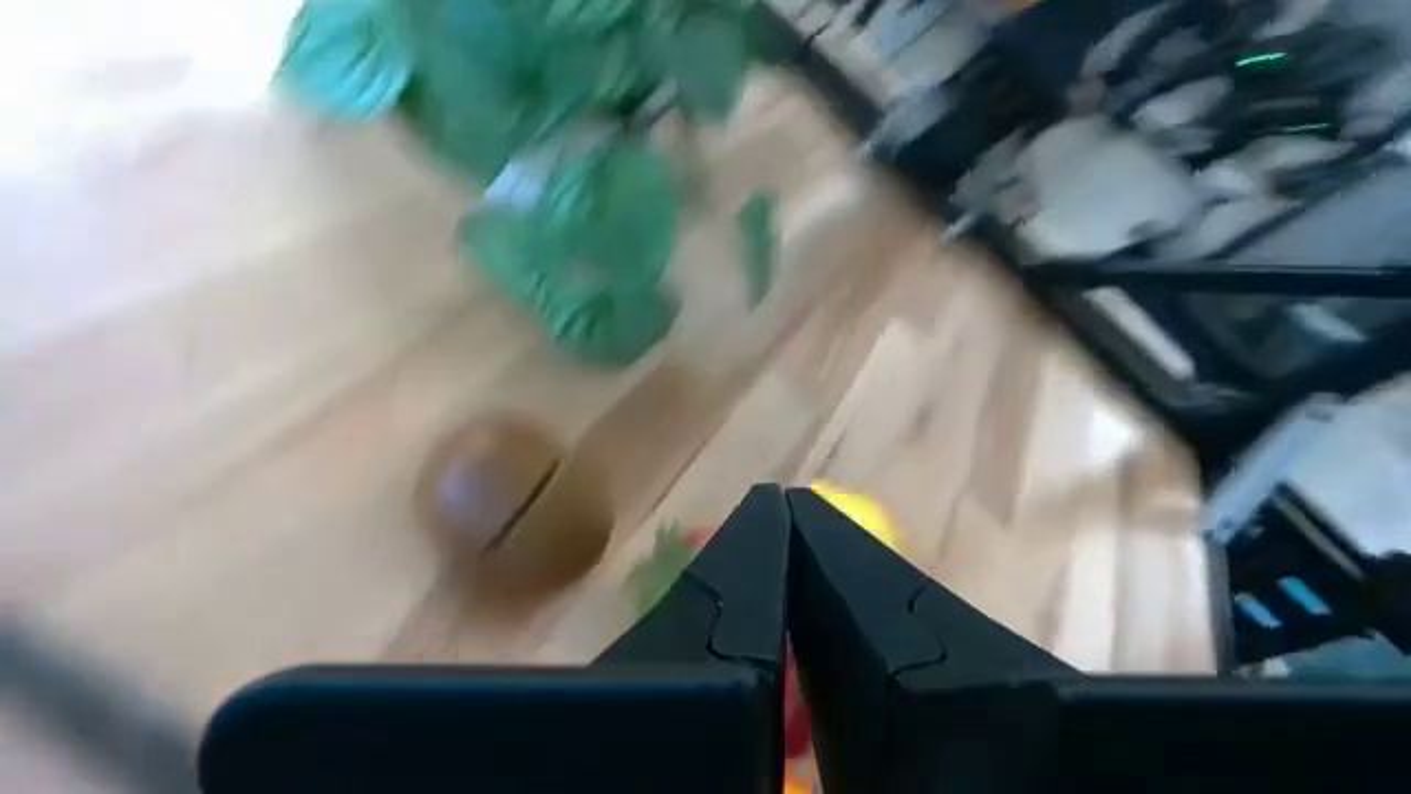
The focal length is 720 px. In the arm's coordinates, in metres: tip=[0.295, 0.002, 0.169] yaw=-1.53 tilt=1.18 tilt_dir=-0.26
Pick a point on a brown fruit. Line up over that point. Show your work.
Brown fruit: at (508, 497)
Where the gripper would land: (423, 774)
Gap right in the picture ≈ -0.007 m, after correcting for the viewing angle (in raw pixels, the point is right of the landing spot)
Gap up in the picture ≈ 0.069 m
Picture right, in the arm's axes = (cos(yaw), sin(yaw)) = (cos(-1.53), sin(-1.53)) = (0.041, -0.999)
Picture up, in the arm's axes = (-sin(yaw), cos(yaw)) = (0.999, 0.041)
Move = gap right × picture right + gap up × picture up = -0.007 × (0.041, -0.999) + 0.069 × (0.999, 0.041) = (0.069, 0.010) m
Target = tip + move = (0.295, 0.002) + (0.069, 0.010) = (0.364, 0.012) m
Length of the move = √(0.069² + 0.010²) = 0.070 m
Lined up to begin with (within 0.02 m)? 0.070 ≥ 0.02, so no
